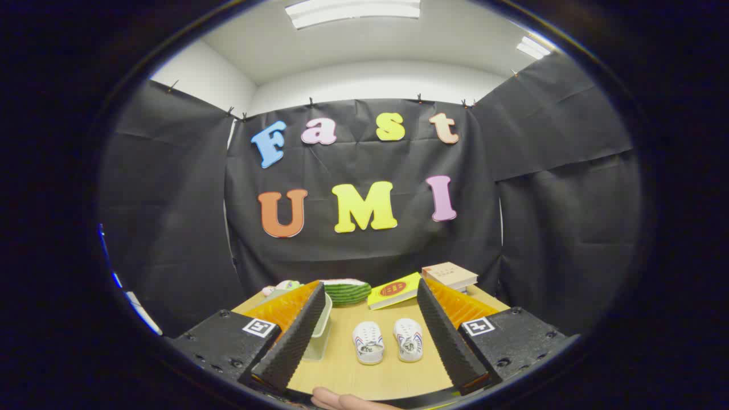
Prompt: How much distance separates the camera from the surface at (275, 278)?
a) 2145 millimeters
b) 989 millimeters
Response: b)

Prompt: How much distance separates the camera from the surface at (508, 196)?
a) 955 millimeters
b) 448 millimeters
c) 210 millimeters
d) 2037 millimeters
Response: a)

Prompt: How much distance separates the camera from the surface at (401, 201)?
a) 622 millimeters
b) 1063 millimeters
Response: b)

